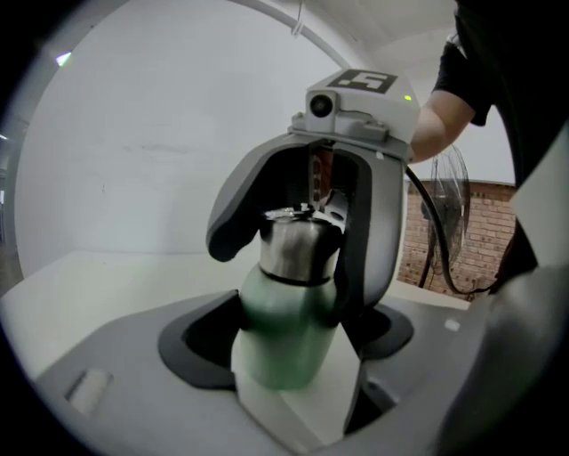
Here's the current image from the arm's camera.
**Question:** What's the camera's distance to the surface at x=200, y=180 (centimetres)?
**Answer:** 33.3

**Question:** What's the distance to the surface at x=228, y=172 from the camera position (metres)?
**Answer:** 0.372

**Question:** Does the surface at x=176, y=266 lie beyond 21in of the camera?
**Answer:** no

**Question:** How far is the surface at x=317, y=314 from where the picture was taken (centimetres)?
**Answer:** 6.1

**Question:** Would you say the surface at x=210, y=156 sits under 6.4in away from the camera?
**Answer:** no

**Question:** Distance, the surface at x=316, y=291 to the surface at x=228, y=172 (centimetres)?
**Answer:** 41.4

